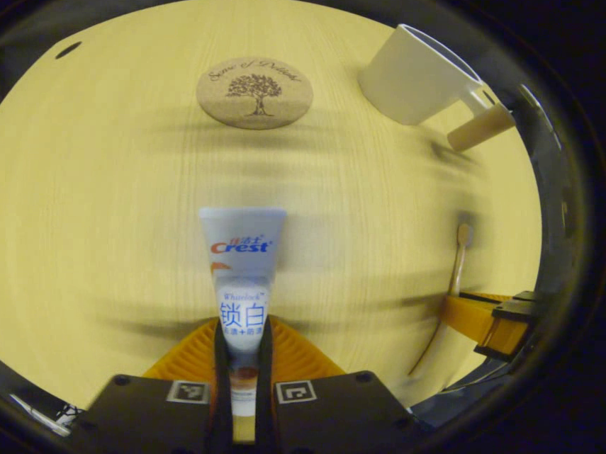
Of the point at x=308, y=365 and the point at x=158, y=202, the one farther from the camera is the point at x=158, y=202.
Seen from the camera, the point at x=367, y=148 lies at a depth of 181mm.
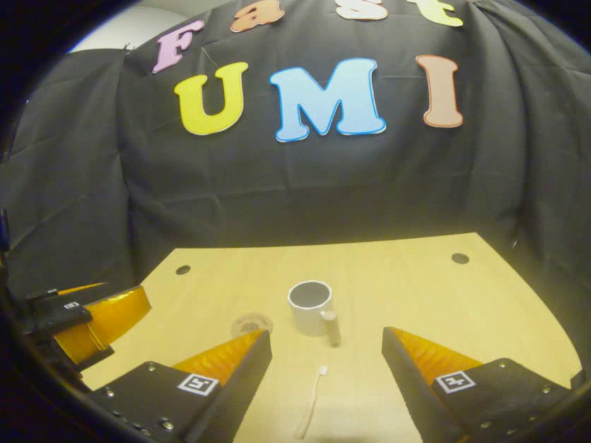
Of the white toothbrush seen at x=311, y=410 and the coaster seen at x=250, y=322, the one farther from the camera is the coaster.
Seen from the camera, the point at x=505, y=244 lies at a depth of 681mm.
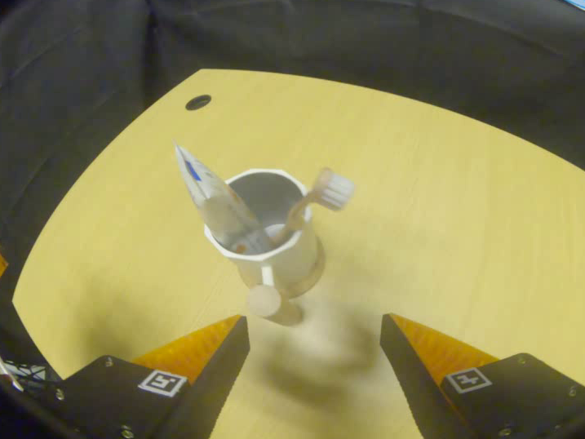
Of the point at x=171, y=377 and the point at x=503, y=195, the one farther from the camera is the point at x=503, y=195.
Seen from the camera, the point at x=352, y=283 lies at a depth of 234mm.
